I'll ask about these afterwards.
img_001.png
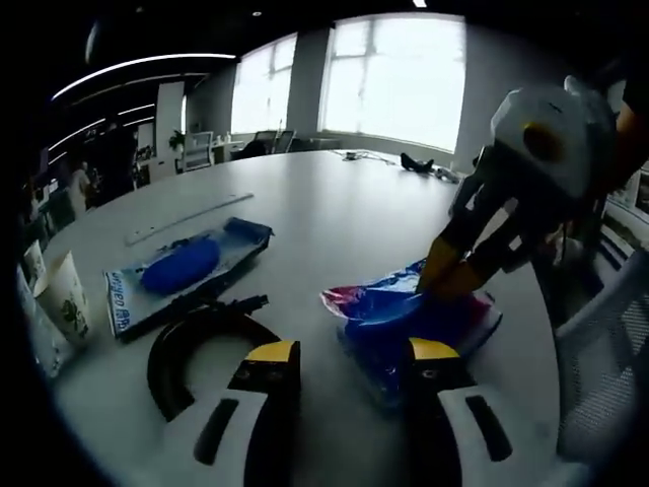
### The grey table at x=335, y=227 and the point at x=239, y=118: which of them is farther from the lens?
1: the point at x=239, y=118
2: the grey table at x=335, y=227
1: the point at x=239, y=118

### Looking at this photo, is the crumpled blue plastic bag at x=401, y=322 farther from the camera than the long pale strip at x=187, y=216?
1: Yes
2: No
2: No

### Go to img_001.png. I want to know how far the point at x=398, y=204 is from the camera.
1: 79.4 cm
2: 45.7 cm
2: 45.7 cm

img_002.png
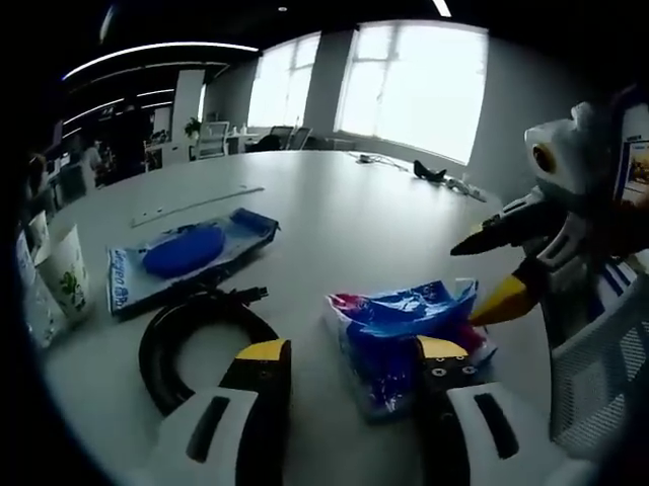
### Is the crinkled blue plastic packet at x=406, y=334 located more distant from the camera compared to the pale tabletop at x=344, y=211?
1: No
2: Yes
1: No

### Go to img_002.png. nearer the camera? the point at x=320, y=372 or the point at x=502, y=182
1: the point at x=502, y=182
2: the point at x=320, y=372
2: the point at x=320, y=372

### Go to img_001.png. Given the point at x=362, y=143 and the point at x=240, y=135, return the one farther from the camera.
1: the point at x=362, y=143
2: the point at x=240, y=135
2: the point at x=240, y=135

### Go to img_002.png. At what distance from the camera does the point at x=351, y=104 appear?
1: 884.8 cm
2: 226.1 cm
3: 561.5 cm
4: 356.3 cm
2: 226.1 cm

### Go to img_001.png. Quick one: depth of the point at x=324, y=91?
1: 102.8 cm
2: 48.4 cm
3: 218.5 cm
3: 218.5 cm

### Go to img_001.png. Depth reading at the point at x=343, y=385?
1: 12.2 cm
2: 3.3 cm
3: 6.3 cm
1: 12.2 cm

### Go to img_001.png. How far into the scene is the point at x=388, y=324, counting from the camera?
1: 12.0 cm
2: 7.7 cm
1: 12.0 cm

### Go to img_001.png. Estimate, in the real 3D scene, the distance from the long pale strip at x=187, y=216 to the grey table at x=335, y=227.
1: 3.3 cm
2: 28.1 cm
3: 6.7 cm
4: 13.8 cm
2: 28.1 cm

